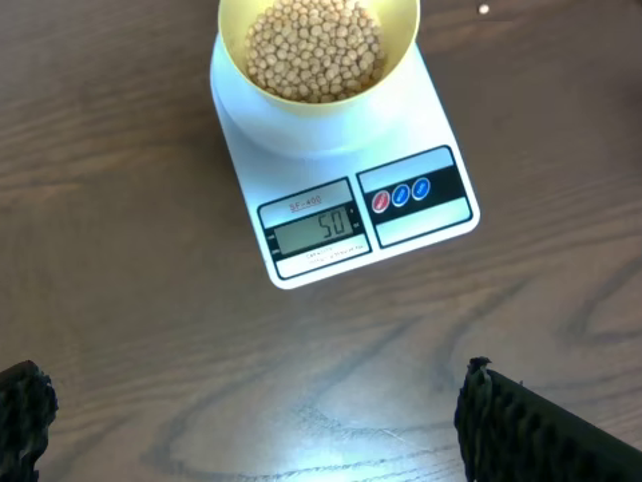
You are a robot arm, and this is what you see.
Operator: Horizontal alignment with the pale yellow bowl at [396, 34] requires moving which way, left or right?
Robot: Right.
Operator: How far must the jaws travel forward to reach the level of the pale yellow bowl at [396, 34]?
Robot: 23.3 cm.
Operator: tcp to the scale at [355, 180] along the approach axis, how far
Robot: 22.1 cm.
